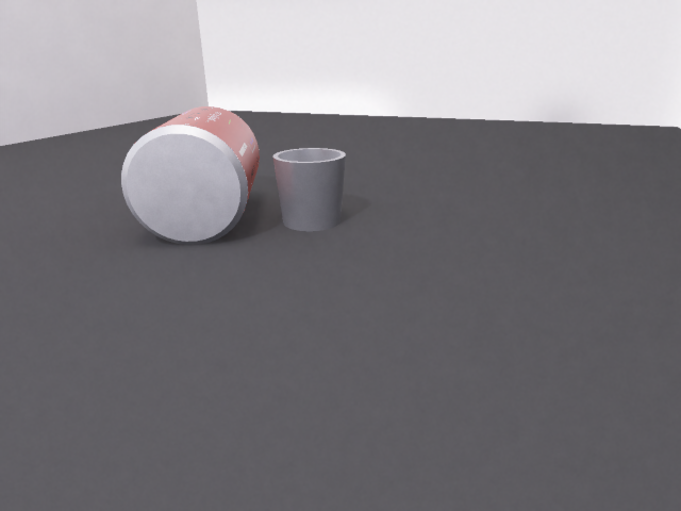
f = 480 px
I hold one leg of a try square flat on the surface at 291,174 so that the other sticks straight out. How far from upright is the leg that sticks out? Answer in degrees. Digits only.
85
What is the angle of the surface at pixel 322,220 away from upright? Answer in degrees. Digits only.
5
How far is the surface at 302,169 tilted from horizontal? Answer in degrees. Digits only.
86
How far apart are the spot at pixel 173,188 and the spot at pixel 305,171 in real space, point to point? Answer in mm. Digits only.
80
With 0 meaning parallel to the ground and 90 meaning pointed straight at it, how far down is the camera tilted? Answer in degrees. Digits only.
23
